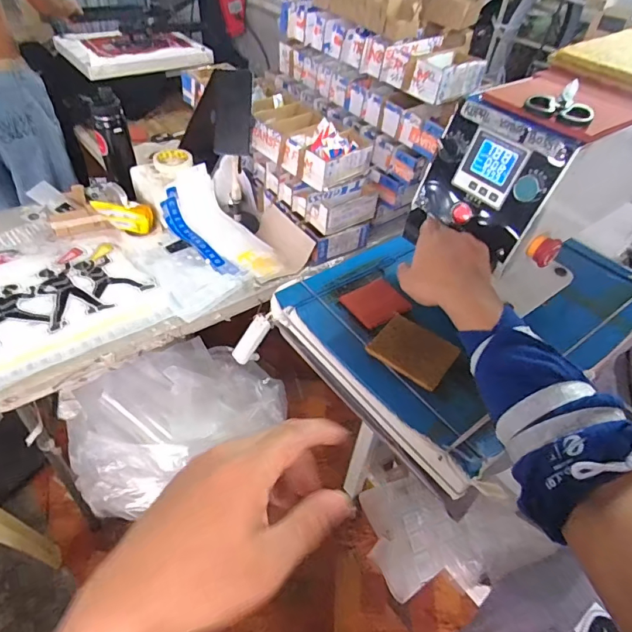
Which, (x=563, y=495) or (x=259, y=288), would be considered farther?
(x=259, y=288)

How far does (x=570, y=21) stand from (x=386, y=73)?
91.3cm

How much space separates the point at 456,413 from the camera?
595mm

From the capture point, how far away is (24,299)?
3.122ft

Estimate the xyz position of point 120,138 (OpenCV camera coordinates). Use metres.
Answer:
(-0.494, -0.446, 1.122)

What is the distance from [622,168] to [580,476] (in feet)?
2.178

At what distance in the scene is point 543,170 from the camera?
47.5cm

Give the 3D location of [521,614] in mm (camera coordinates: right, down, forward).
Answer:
(245, 357, 532)

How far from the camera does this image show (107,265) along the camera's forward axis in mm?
1041

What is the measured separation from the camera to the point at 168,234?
3.756 ft

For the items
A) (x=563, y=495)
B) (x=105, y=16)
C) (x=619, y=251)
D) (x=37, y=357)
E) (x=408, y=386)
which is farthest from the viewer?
(x=105, y=16)

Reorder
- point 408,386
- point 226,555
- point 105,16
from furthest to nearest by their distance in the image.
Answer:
point 105,16 → point 408,386 → point 226,555

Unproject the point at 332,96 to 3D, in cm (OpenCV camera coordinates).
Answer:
(4.4, -59.6, 120.8)

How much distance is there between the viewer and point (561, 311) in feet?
2.495

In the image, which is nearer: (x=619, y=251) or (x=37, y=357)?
(x=37, y=357)

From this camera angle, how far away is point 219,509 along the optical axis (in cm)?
22.6

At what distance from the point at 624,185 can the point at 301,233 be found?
2.151ft

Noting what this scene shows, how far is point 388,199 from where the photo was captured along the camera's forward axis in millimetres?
1171

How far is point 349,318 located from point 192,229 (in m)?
0.627

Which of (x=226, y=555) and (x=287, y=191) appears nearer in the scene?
(x=226, y=555)

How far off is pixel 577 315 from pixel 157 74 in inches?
68.35

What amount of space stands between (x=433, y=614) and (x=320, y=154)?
1284 millimetres

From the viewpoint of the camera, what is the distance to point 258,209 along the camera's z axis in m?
1.251
